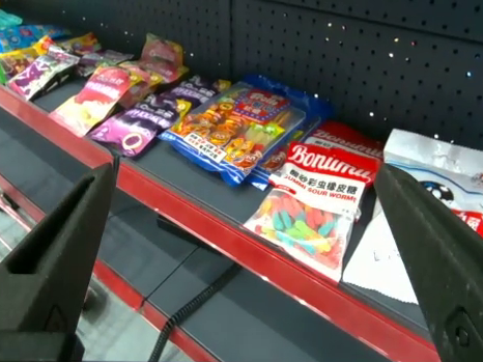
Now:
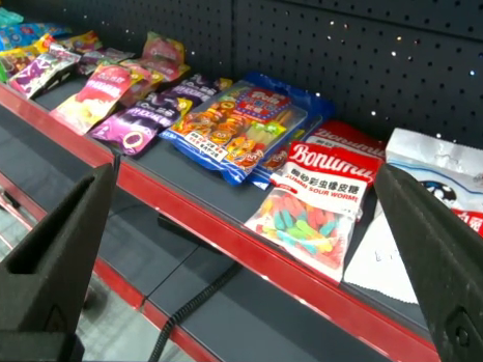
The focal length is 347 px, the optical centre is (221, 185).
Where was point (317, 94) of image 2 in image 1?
[315, 96]
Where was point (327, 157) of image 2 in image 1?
[325, 157]
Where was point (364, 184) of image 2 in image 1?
[362, 184]
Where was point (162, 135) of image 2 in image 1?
[161, 136]
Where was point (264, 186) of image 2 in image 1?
[263, 186]
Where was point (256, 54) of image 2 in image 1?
[254, 55]
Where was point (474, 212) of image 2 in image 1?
[471, 212]
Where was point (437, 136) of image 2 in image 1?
[435, 136]
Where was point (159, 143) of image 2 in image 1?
[158, 144]
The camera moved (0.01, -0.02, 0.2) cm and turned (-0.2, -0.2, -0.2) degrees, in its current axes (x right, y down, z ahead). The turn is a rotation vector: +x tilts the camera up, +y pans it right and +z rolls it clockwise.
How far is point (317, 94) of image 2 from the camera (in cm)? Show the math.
Same point in image 1: (315, 96)
Lens distortion: small
Without the rotation = (315, 96) rotated by (0.2, 0.2, 0.2) degrees = (317, 95)
Shift in y = 95 - 94 = 1 px, too small to triangulate
Depth by eye ~ 60.9 cm
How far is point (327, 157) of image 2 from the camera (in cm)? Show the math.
Same point in image 1: (325, 157)
Lens distortion: small
Without the rotation = (325, 157) rotated by (0.2, 0.2, 0.2) degrees = (326, 156)
Shift in x = 326 - 327 = -1 px, too small to triangulate
Depth by eye ~ 45.0 cm
